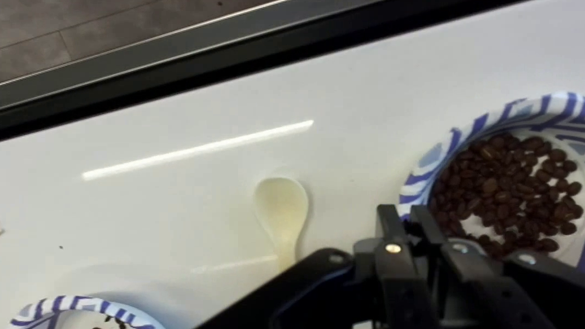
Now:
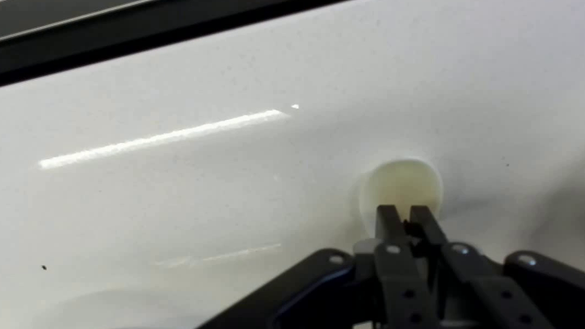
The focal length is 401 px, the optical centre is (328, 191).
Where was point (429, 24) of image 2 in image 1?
[289, 93]
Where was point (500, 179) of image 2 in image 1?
[350, 190]
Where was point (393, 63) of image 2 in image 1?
[269, 117]
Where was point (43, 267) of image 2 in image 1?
[61, 247]
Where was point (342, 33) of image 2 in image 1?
[236, 99]
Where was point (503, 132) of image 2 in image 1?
[346, 159]
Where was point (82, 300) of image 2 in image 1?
[86, 270]
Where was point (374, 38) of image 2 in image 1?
[256, 101]
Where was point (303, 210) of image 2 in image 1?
[224, 210]
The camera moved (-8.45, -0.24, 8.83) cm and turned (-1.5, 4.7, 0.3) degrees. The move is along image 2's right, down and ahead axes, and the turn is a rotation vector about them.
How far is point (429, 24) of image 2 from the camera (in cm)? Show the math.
In image 1: (289, 93)
Lens distortion: small
Without the rotation = (289, 93) rotated by (1.5, -4.7, -0.3) degrees = (255, 81)
Shift in x = 255 − 429 = -174 px
Pixels from centre = 255 − 328 = -73 px
Depth = (focal length × move right − pixels from centre × move ahead) ÷ shift = (401 × (-8.45) − (-73) × 8.83) ÷ (-174) = (-3388.45 − (-644.59)) ÷ (-174) = -2743.86 ÷ (-174) = 15.8 cm
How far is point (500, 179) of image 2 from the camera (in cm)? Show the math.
In image 1: (350, 190)
Lens distortion: small
Without the rotation = (350, 190) rotated by (1.5, -4.7, -0.3) degrees = (317, 179)
Shift in x = 317 − 500 = -183 px
Pixels from centre = 317 − 328 = -11 px
Depth = (focal length × move right − pixels from centre × move ahead) ÷ shift = (401 × (-8.45) − (-11) × 8.83) ÷ (-183) = (-3388.45 − (-97.13)) ÷ (-183) = -3291.32 ÷ (-183) = 18.0 cm
